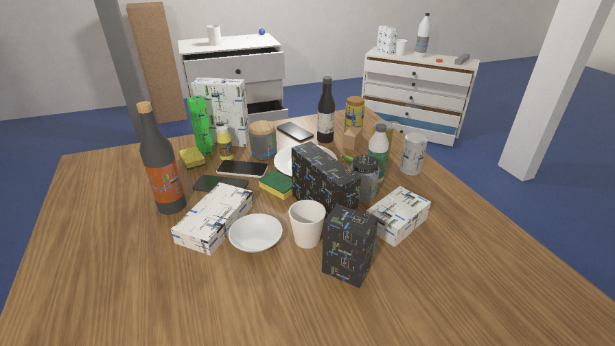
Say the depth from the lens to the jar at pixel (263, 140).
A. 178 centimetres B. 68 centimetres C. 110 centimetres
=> C
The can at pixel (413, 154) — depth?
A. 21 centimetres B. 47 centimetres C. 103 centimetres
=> C
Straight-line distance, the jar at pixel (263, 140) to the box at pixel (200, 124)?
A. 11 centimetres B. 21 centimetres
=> B
